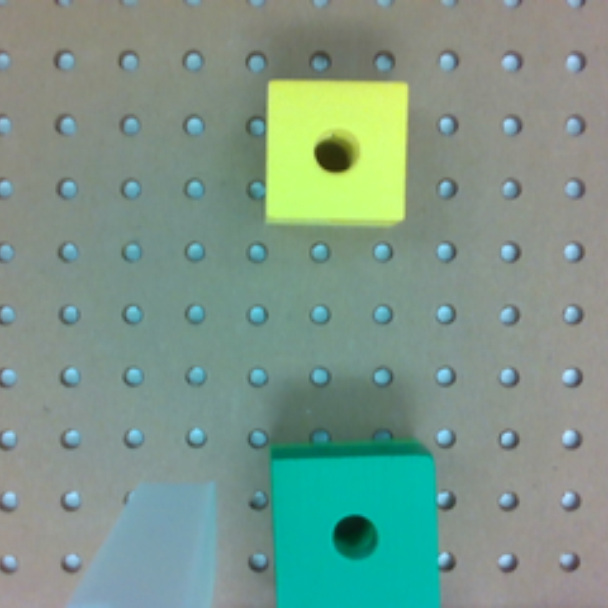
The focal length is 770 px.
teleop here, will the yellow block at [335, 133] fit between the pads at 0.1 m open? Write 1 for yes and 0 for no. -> 1
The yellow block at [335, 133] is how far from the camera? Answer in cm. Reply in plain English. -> From where the picture was taken, the yellow block at [335, 133] is about 28.7 cm away.
